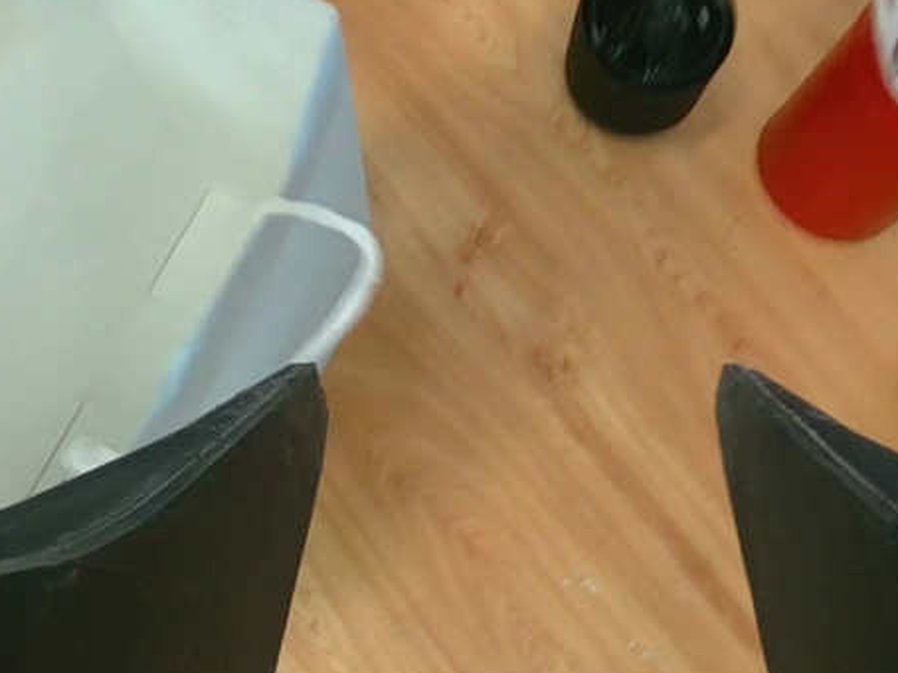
In the pointing direction, the distance still to close between the jaws and the bag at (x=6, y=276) is 13.9 cm.
Lining my fingers up with the bag takes a sideways move of 20.9 cm to the left.
